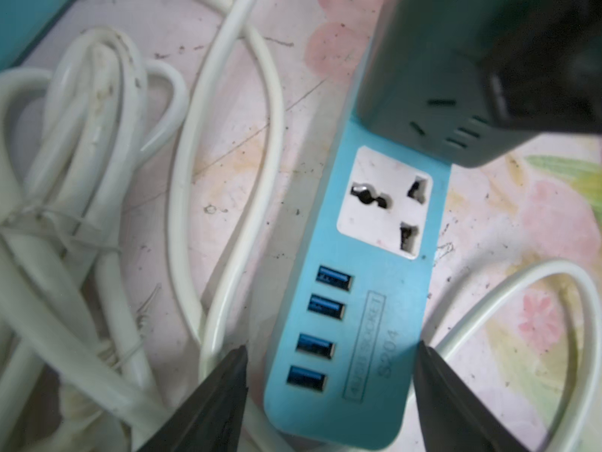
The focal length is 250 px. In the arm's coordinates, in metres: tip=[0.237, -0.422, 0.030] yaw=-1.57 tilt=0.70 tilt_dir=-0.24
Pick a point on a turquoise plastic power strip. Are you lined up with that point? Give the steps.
Turquoise plastic power strip: pixel (339, 363)
Spot straight below the gripper: (331, 363)
Gap right in the picture ~ 0.000 m
Gap up in the picture ~ 0.004 m
Picture right, in the arm's axes = (cos(yaw), sin(yaw)) = (cos(-1.57), sin(-1.57)) = (0.001, -1.000)
Picture up, in the arm's axes = (-sin(yaw), cos(yaw)) = (1.000, 0.001)
Move = gap right * picture right + gap up * picture up = 0.000 * (0.001, -1.000) + 0.004 * (1.000, 0.001) = (0.004, 0.000) m
Goal = tip + move = (0.237, -0.422) + (0.004, 0.000) = (0.241, -0.422) m
Length of the move = sqrt(0.004**2 + 0.000**2) = 0.004 m
Lined up (within 0.02 m)? 0.004 < 0.02, so yes
